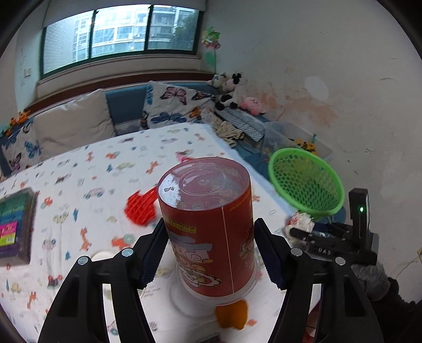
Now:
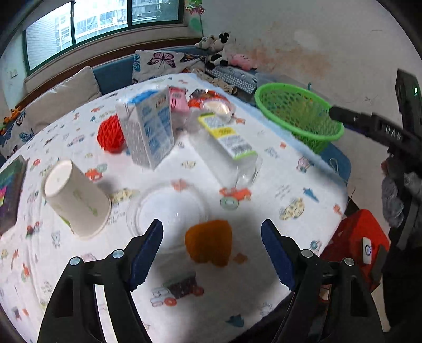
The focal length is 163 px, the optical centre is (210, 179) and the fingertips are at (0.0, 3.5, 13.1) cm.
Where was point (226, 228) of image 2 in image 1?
[245, 307]
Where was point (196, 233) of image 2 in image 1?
[222, 310]
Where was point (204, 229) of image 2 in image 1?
[230, 309]
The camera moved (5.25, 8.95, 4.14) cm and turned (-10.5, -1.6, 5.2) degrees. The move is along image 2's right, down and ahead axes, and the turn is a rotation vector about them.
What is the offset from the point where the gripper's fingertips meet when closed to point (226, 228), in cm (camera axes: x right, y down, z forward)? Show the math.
Match in image 1: (245, 307)
Lens distortion: too large to triangulate
Depth by eye ≈ 15.8 cm
Right of the camera ≈ 1.6 cm
Down from the camera ≈ 4.9 cm
Offset = (right, down, depth) - fingertips = (1.6, 4.9, 15.8) - (0.0, 3.5, 13.1) = (1.6, 1.4, 2.7) cm
Between the fingers? no
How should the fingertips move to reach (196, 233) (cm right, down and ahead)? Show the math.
Match in image 1: (222, 310)
Lens distortion: too large to triangulate
Depth by eye ≈ 15.0 cm
Right of the camera ≈ -1.4 cm
Down from the camera ≈ 5.2 cm
Offset = (right, down, depth) - fingertips = (-1.4, 5.2, 15.0) - (0.0, 3.5, 13.1) = (-1.4, 1.7, 1.9) cm
Between the fingers? no
